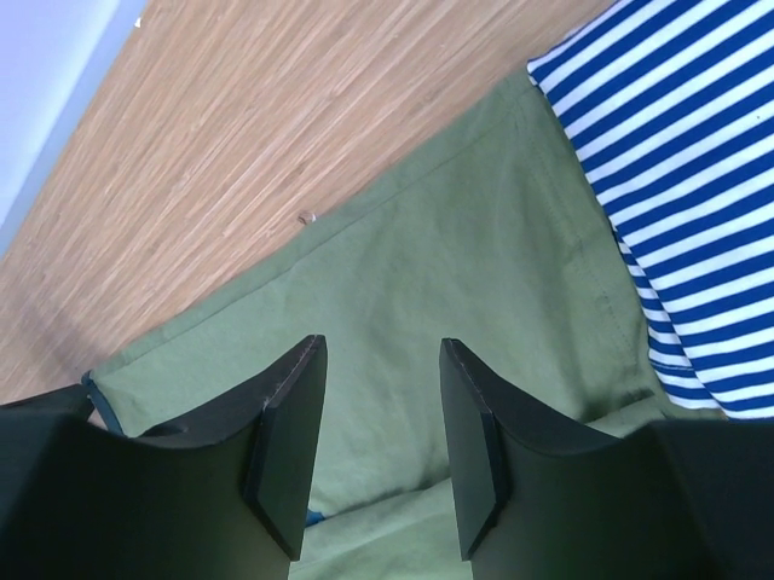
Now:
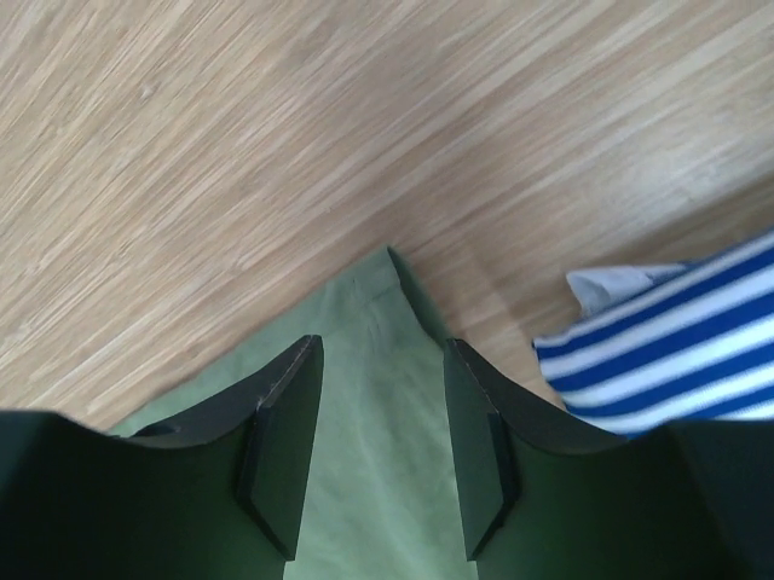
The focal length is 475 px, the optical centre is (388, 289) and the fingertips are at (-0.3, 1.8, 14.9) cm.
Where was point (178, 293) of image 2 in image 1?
[292, 123]
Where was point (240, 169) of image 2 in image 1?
[336, 18]
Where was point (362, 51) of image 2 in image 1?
out of view
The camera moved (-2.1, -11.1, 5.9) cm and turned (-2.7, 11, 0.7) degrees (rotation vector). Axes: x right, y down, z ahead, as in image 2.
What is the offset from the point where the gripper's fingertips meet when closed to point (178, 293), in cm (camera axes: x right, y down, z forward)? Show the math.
Match in image 1: (292, 123)
Lens distortion: small
Corrected for the turn = (292, 123) rotated by (2.7, -11, -0.7) degrees = (187, 88)
Disparity in y = 88 − 293 = -205 px
Pixels from centre = 88 − 289 = -201 px
Depth = (focal length × move down − pixels from centre × move ahead) / disparity = (475 × (-11.1) − (-201) × 5.9) / (-205) = (-5272.5 − (-1185.9)) / (-205) = -4086.6 / (-205) = 19.9 cm
Right of the camera = (x − centre x) × depth / focal length = (178 − 388) × 19.9 / 475 = -8.8 cm
Down from the camera = (y − centre y) × depth / focal length = (293 − 289) × 19.9 / 475 = 0.2 cm
From the fingertips = (right, down, depth) − fingertips = (-8.8, 0.2, 19.9) − (-0.3, 1.8, 14.9) = (-8.5, -1.6, 5.0) cm
Would closing now pinch that exact spot? no
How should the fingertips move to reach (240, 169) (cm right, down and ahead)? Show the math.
Match in image 1: (336, 18)
Lens distortion: small
Corrected for the turn = (336, 18) rotated by (2.7, -11, -0.7) degrees = (234, -24)
Disparity in y = -24 − 169 = -193 px
Pixels from centre = -24 − 289 = -313 px
Depth = (focal length × move down − pixels from centre × move ahead) / disparity = (475 × (-11.1) − (-313) × 5.9) / (-193) = (-5272.5 − (-1846.7)) / (-193) = -3425.8 / (-193) = 17.8 cm
Right of the camera = (x − centre x) × depth / focal length = (240 − 388) × 17.8 / 475 = -5.5 cm
Down from the camera = (y − centre y) × depth / focal length = (169 − 289) × 17.8 / 475 = -4.5 cm
From the fingertips = (right, down, depth) − fingertips = (-5.5, -4.5, 17.8) − (-0.3, 1.8, 14.9) = (-5.2, -6.3, 2.9) cm
Would closing now pinch that exact spot? no
